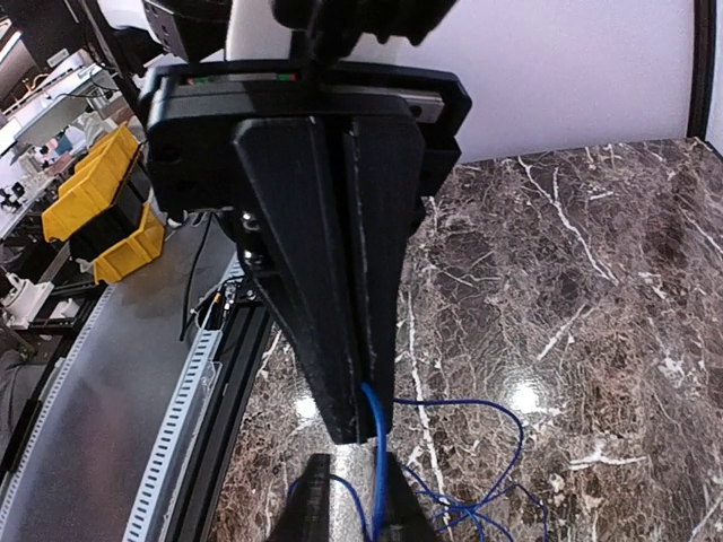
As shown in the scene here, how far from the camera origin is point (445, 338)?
0.397 metres

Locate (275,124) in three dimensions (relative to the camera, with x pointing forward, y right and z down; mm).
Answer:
(86, -18, -35)

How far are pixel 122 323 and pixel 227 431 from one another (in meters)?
0.372

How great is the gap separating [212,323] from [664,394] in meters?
0.566

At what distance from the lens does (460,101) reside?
0.374 feet

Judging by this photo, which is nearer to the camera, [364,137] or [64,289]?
[364,137]

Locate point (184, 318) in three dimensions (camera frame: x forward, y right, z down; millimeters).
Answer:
(561, -257, 73)

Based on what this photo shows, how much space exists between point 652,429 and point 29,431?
931 millimetres

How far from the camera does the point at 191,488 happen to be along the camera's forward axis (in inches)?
14.36

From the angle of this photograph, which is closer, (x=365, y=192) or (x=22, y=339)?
(x=365, y=192)

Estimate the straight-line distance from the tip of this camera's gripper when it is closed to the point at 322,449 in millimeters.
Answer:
291

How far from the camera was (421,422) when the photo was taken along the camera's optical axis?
13.47 inches

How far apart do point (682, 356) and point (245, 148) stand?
1.344 feet

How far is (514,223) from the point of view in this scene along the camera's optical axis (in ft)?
1.551

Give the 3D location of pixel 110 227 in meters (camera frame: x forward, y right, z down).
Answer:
(0.665, -0.478, -0.088)

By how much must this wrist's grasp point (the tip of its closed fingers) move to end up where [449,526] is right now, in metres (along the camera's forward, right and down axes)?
(0.173, 0.081, 0.159)

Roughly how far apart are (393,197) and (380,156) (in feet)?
0.035

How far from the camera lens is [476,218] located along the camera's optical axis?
503 millimetres

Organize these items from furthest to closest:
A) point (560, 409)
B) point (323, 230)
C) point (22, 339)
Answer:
point (22, 339), point (560, 409), point (323, 230)

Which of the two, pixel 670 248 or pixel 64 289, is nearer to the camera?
pixel 670 248

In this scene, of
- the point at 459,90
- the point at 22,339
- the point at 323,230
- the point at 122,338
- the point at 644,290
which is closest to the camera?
the point at 323,230

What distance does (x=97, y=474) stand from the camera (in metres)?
0.410

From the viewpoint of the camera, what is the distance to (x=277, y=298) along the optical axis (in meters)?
0.117

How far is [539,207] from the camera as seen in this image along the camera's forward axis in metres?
0.477

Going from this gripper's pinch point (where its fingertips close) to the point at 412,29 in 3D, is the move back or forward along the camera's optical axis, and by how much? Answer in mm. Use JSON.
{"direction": "back", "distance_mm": 29}

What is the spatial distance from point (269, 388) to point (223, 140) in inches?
15.03

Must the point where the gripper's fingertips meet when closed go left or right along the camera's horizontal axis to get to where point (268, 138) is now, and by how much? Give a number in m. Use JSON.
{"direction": "left", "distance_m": 0.020}
